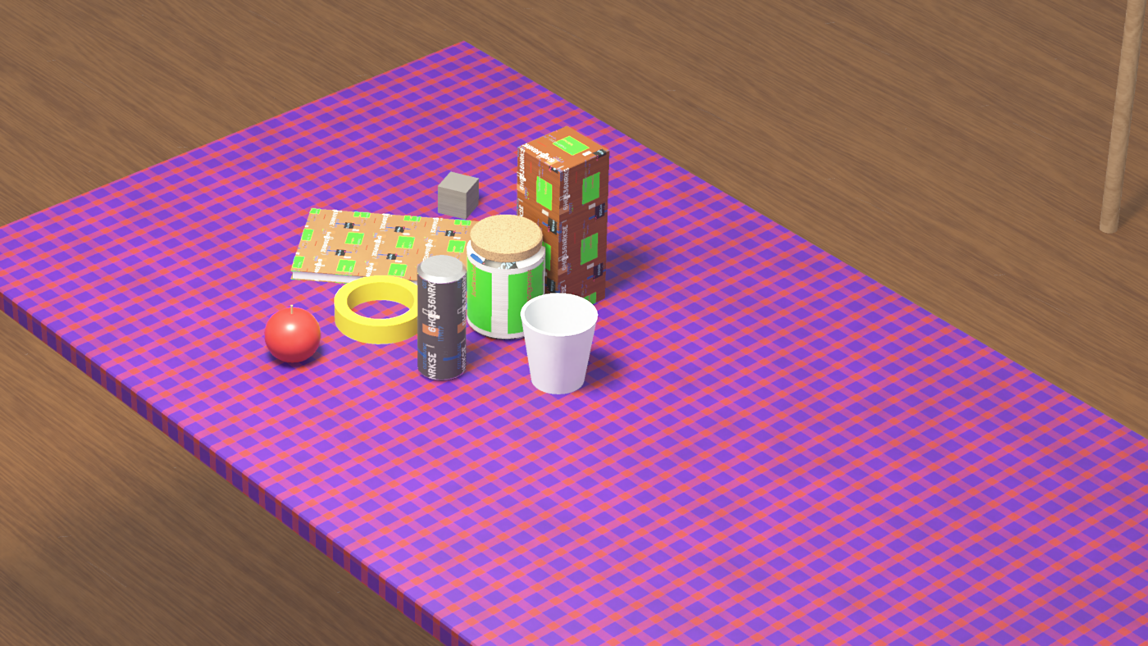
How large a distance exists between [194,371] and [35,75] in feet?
6.872

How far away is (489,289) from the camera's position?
12.436 feet

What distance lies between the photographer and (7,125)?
5614 millimetres

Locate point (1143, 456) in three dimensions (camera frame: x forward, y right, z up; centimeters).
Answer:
(367.1, 60.5, -14.2)

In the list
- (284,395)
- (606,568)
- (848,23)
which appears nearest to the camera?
(606,568)

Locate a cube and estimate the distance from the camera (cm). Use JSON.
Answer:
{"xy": [457, 195], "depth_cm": 402.5}

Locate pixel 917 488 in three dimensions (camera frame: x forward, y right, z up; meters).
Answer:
(3.615, 0.359, -0.173)

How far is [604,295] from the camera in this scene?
3.900 metres

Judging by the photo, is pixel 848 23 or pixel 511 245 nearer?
pixel 511 245

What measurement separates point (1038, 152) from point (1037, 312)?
0.476 m

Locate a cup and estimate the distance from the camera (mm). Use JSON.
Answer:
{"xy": [558, 340], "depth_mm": 3692}

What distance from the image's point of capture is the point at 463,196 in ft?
13.195

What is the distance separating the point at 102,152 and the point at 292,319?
6.136ft

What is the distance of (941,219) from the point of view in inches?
213.86

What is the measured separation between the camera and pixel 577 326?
3761mm

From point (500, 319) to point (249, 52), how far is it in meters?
2.127

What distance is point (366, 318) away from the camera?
3.816 metres

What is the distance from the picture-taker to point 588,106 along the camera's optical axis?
18.716 ft

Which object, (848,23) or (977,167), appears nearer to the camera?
(977,167)
